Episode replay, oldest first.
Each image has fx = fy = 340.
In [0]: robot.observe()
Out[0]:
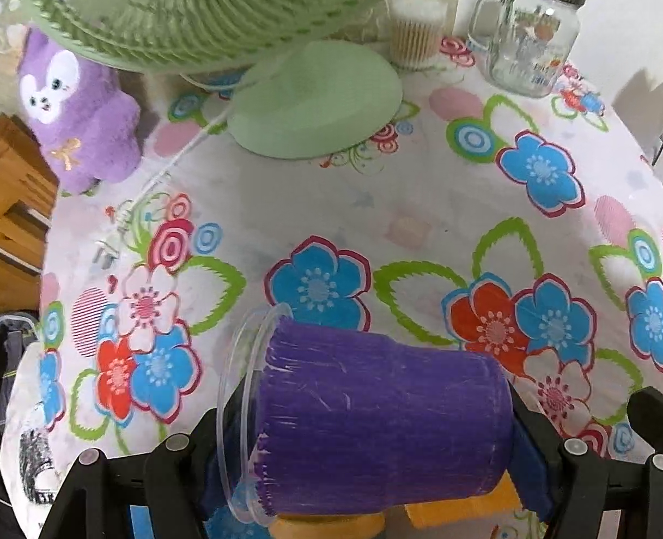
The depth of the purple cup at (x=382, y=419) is 3.0 in.
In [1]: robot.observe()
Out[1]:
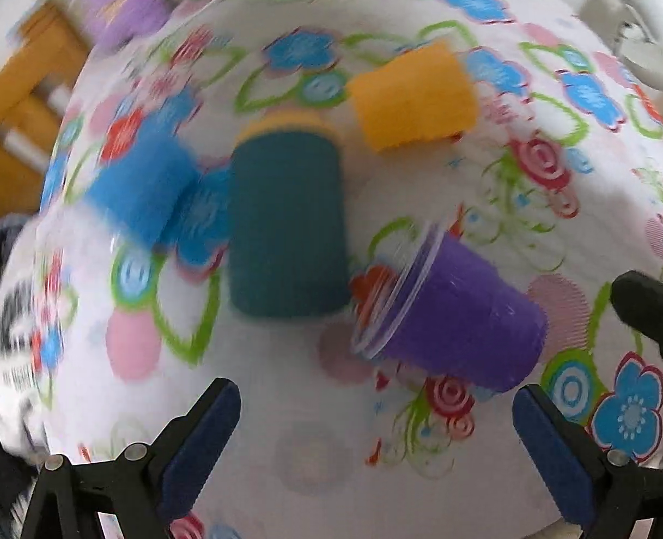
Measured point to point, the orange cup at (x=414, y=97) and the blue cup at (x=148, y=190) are 6.8 in apart.
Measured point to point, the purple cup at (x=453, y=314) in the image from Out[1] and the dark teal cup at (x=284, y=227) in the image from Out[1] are 3.5 in apart.
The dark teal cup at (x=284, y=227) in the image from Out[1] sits 6.4 in from the camera.
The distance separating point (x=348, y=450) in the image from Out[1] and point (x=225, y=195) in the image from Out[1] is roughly 7.5 in.
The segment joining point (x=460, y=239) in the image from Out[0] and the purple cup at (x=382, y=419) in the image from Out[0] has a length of 7.5 in.
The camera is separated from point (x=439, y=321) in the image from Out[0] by 8.6 in.
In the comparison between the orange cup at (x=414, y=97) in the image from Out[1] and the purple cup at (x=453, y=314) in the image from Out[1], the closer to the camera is the purple cup.
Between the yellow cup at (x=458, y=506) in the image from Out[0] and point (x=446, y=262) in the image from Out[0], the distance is 6.5 in.
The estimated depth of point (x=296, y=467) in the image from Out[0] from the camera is 2.8 in.
